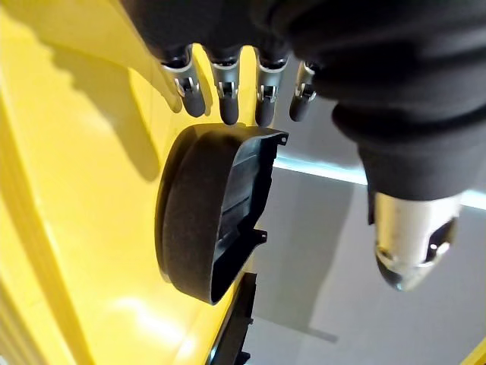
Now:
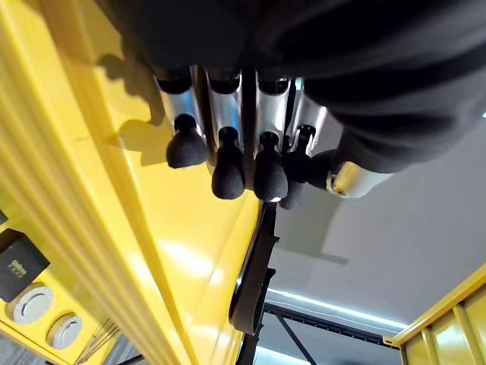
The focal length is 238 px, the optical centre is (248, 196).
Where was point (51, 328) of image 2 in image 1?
out of view
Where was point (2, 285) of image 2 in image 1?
out of view
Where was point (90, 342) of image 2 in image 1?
out of view
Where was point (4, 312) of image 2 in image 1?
out of view
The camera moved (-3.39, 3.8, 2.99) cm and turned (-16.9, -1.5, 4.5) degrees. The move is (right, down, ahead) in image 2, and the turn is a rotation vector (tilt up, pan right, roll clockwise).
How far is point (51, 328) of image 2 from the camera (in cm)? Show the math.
Same point in image 1: out of view, so can't triangulate
Depth by eye ~ 58.8 cm
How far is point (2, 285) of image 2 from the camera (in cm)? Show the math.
Same point in image 1: out of view, so can't triangulate
Depth by eye ~ 42.6 cm
